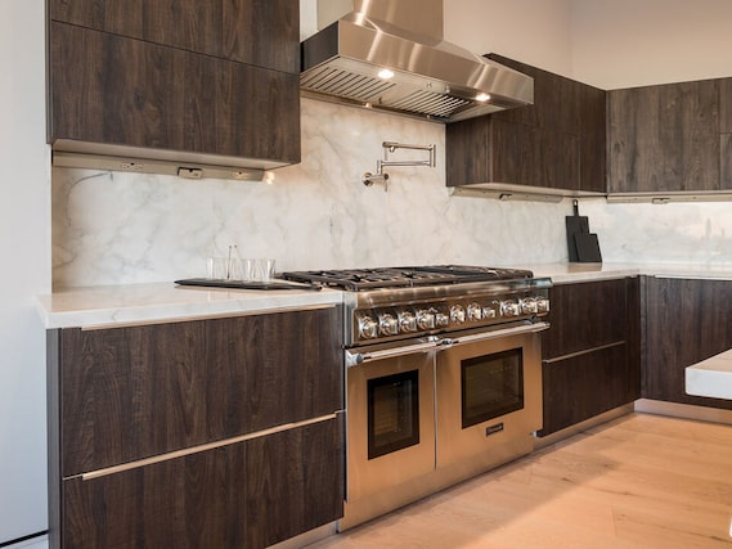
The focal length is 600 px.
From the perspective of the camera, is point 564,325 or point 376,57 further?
point 564,325

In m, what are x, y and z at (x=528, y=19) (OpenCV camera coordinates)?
(1.11, -1.74, 4.07)

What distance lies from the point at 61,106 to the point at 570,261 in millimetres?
3632

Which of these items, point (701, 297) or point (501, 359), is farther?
point (701, 297)

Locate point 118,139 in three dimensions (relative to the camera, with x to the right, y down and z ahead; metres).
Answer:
(-0.77, -0.42, 1.89)

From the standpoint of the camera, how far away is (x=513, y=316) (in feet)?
9.08

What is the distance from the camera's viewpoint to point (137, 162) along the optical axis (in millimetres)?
2229

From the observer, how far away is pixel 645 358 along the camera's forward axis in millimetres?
3675

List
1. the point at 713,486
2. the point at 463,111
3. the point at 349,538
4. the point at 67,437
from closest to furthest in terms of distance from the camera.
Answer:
the point at 67,437 → the point at 349,538 → the point at 713,486 → the point at 463,111

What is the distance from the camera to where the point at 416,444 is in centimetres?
235

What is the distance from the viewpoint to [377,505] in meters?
2.32

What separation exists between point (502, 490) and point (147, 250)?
177 cm

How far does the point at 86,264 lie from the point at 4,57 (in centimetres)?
70

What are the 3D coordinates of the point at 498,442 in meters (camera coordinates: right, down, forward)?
(0.60, 0.77, 2.71)

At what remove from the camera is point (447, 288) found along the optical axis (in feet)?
7.92

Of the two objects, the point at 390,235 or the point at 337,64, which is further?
the point at 390,235

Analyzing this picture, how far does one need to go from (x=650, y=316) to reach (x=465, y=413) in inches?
69.1

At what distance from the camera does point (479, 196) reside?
12.1ft

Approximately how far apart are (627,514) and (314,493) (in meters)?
1.24

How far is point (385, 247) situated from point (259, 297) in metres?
1.36

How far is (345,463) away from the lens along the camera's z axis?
2122 millimetres

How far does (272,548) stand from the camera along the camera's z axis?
2018 millimetres

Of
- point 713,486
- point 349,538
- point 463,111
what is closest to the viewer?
point 349,538
